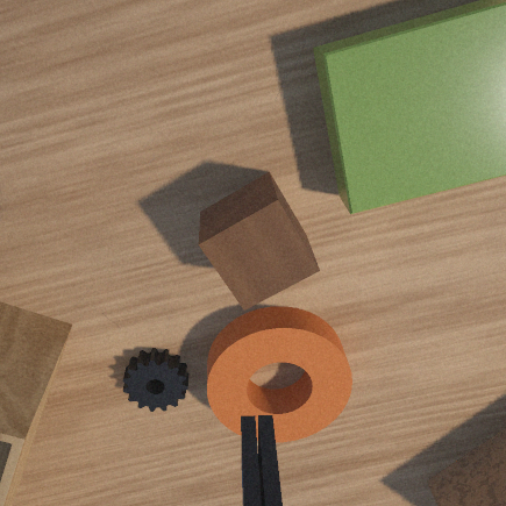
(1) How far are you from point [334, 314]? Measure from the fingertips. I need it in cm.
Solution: 14.5
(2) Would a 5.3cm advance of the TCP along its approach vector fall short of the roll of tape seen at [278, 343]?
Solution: yes
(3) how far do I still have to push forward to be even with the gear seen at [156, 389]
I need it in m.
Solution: 0.121
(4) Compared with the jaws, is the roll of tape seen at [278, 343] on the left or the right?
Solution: right
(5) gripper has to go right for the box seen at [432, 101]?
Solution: yes
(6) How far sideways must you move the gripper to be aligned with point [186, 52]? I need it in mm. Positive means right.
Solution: -22
